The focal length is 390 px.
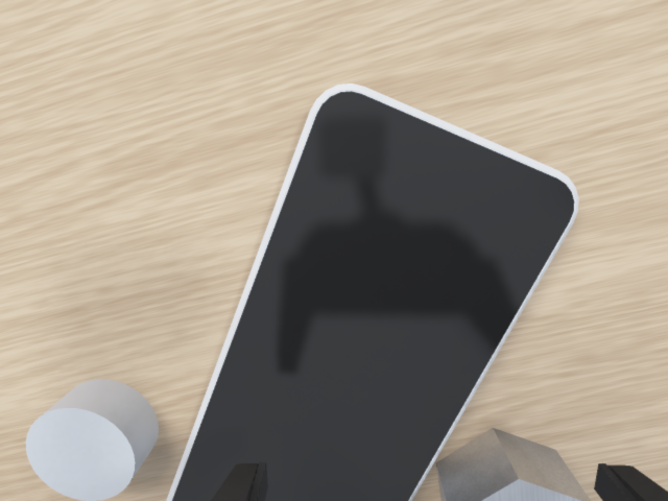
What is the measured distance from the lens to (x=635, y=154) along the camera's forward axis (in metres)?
0.102

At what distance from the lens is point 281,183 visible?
0.108 meters

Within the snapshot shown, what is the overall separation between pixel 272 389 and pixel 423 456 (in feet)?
0.166

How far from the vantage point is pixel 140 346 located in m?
0.123

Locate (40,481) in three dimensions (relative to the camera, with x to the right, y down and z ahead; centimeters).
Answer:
(-10.5, 8.2, 13.8)

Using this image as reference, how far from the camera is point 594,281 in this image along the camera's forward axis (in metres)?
0.111

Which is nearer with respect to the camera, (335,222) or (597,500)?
(335,222)

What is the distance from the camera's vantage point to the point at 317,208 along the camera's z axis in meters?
0.101

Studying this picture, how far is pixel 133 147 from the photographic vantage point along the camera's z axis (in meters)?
0.107

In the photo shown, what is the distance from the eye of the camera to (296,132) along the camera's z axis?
104 millimetres

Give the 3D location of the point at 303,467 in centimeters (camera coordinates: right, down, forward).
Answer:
(-1.0, 6.8, 12.1)

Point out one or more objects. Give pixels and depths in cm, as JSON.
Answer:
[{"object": "phone", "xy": [374, 303], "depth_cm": 10.7}, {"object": "cap", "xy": [93, 439], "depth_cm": 11.4}]

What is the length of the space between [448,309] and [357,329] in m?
0.026

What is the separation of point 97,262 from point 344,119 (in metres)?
0.085

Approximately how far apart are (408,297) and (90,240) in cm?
9.4

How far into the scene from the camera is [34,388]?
0.421 ft
